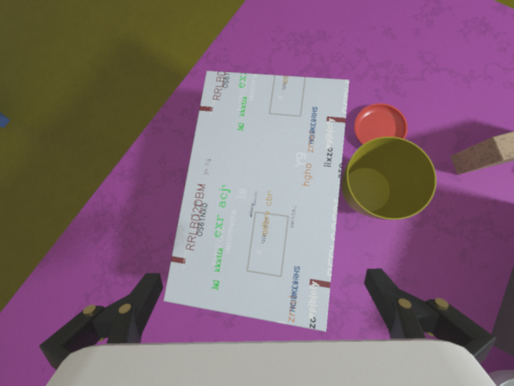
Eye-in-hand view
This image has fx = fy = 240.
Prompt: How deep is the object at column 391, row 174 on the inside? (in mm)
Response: about 70 mm

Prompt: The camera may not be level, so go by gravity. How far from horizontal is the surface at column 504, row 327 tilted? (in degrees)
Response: about 90°

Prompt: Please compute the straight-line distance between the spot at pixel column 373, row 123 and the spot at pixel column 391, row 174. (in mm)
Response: about 73 mm

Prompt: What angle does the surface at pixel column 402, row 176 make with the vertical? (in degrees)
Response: about 13°

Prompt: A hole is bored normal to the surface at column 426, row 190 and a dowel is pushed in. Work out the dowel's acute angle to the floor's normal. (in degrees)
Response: about 87°

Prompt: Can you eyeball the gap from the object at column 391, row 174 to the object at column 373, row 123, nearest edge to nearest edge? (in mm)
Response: about 18 mm

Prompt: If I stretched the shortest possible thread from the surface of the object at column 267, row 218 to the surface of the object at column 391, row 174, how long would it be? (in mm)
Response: about 6 mm

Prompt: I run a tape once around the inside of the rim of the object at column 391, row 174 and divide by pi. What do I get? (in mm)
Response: about 80 mm

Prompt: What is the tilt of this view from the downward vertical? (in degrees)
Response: about 11°

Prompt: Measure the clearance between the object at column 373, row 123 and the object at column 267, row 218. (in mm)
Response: about 25 mm

